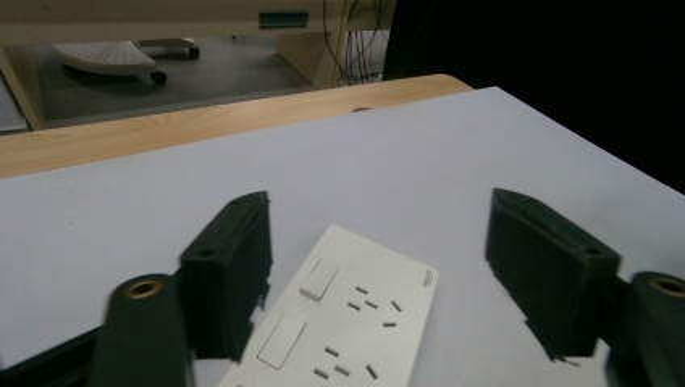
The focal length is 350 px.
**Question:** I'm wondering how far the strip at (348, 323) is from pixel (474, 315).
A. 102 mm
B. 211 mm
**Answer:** A

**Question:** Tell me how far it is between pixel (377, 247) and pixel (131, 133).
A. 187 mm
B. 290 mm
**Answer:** B

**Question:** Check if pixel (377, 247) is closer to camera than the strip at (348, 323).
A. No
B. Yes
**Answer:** A

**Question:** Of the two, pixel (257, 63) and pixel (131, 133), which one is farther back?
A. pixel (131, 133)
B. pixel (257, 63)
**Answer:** B

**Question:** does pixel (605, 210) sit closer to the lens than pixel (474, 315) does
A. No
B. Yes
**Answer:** A

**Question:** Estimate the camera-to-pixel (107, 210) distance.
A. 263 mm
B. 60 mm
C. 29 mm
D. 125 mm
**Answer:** A

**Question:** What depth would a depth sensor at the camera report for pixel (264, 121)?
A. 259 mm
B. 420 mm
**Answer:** B

